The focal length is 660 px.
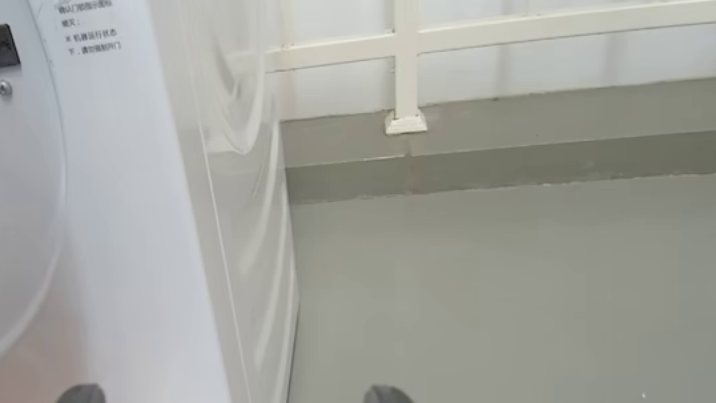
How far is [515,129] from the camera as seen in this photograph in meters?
1.296

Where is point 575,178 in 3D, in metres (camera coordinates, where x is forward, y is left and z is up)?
(1.242, -0.357, 0.028)

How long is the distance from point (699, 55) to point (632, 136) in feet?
0.985

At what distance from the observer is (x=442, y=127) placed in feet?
4.374

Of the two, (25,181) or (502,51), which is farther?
(502,51)

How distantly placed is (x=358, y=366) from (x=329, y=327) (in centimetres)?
9.2

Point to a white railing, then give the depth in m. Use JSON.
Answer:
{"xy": [626, 12], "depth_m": 1.289}

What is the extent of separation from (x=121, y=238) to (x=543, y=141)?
37.57 inches

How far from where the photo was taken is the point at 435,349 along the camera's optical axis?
0.839 meters

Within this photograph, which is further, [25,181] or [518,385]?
[518,385]

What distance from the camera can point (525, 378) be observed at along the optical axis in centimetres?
78.1

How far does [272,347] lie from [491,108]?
2.893 ft

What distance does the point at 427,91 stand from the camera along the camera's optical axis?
1.430 meters

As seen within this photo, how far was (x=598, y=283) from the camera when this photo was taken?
0.959 m

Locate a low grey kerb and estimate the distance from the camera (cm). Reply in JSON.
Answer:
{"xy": [626, 132], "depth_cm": 123.6}

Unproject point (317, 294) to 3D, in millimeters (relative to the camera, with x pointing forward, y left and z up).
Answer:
(967, 58, -134)

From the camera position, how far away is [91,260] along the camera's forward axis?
0.395 m

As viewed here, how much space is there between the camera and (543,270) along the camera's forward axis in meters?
0.994

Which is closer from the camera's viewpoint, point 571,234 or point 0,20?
point 0,20
